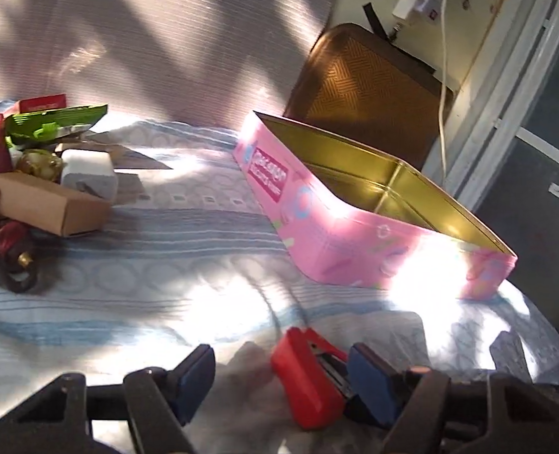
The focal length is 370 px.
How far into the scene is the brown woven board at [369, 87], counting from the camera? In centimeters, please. 58.5 cm.
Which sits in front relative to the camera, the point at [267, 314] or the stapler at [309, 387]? The stapler at [309, 387].
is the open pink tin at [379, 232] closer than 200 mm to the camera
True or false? False.
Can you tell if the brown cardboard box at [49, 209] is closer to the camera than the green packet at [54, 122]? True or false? True.
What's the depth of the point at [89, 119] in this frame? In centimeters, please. 28.6 cm.
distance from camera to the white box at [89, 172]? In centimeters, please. 26.9 cm.
